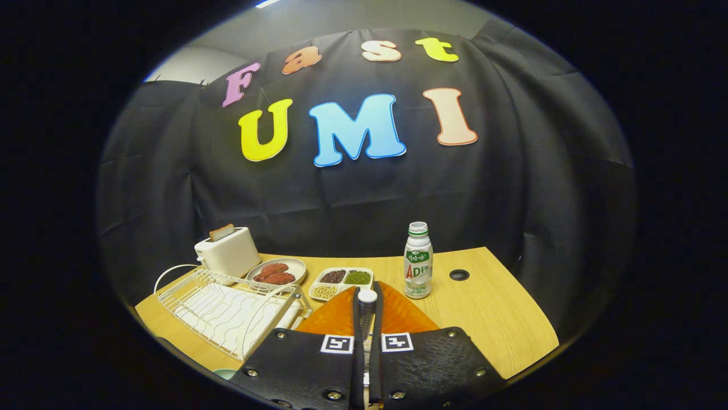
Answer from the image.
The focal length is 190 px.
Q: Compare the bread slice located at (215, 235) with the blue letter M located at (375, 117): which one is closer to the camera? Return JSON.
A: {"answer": "bread slice"}
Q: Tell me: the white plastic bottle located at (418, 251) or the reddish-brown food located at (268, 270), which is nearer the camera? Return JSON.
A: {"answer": "white plastic bottle"}
